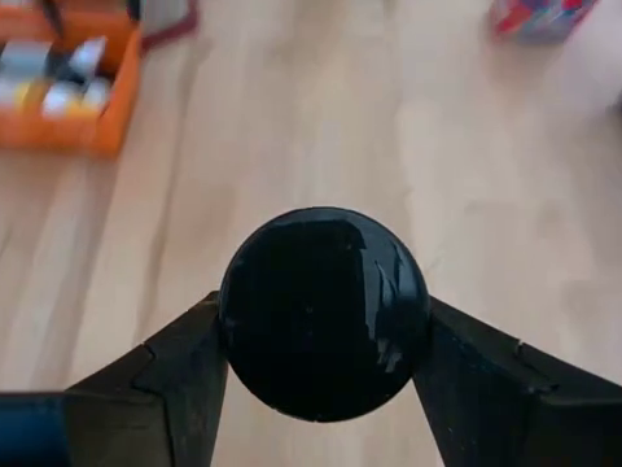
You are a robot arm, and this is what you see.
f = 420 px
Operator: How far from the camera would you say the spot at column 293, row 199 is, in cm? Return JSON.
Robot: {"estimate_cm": 32.9}
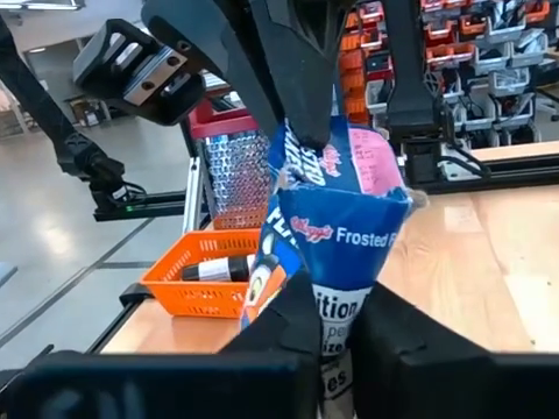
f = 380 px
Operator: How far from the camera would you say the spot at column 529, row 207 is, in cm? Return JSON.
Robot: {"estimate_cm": 48.8}
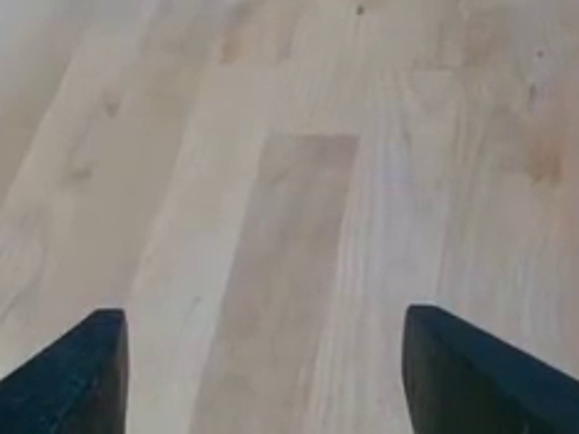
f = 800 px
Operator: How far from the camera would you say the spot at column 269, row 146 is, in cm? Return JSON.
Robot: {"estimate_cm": 41.3}
